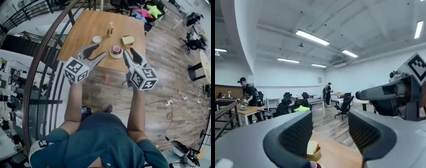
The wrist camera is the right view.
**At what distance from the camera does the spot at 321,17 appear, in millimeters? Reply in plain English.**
In this image, the depth of the spot at 321,17 is roughly 2325 mm.

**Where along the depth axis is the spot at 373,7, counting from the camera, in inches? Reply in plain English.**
The z-distance from the camera to the spot at 373,7 is 65.7 in.

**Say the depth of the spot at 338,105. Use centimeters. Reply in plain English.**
The spot at 338,105 has a depth from the camera of 346.9 cm.

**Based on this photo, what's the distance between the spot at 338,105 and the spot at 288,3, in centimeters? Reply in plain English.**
The real-world distance between the spot at 338,105 and the spot at 288,3 is approximately 411.1 cm.

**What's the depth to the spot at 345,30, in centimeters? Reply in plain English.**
The range from the camera to the spot at 345,30 is 303.0 cm.

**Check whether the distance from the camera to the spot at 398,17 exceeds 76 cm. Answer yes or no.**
yes

